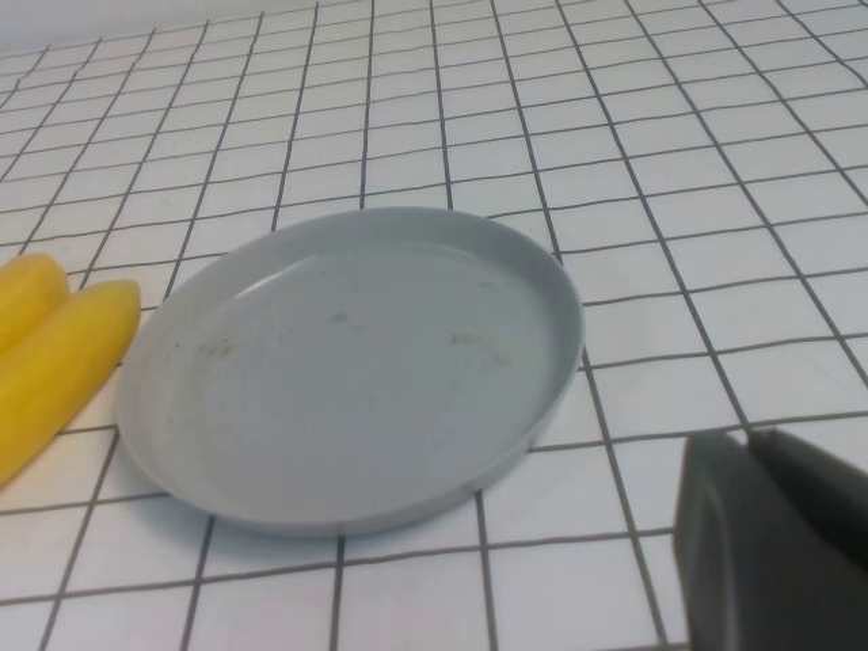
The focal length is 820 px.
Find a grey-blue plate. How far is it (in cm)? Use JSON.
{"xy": [353, 375], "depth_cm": 35.3}
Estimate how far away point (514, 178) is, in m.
0.47
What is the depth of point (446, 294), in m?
0.39
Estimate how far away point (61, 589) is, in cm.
28.9
